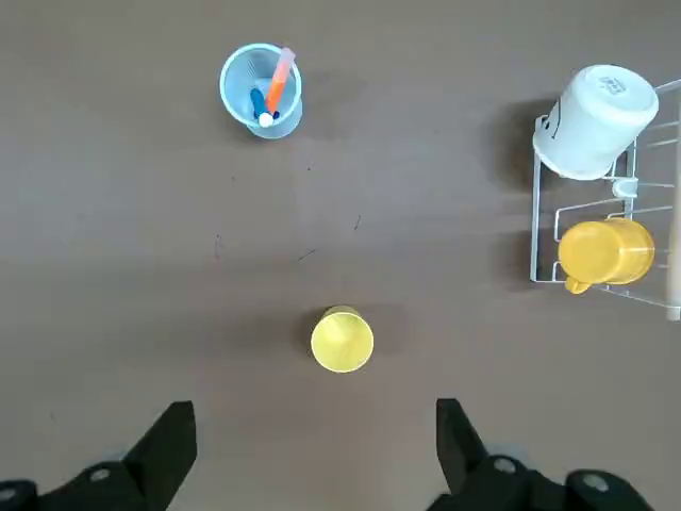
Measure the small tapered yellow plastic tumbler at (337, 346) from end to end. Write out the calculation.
True size ≈ 7.8 cm
Edges: (323, 367), (360, 316)
Size in pixels = √((360 - 323)² + (367 - 316)²) = 63 px
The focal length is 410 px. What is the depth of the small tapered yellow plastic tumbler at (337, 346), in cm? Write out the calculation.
Depth = focal length × true size / size in pixels = 410 × 7.8 / 63 = 50.8 cm
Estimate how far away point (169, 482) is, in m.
0.12
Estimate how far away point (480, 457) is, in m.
0.10
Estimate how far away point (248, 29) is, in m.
0.54
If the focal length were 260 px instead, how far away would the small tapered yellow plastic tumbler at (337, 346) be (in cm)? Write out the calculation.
Depth = focal length × true size / size in pixels = 260 × 7.8 / 63 = 32.2 cm
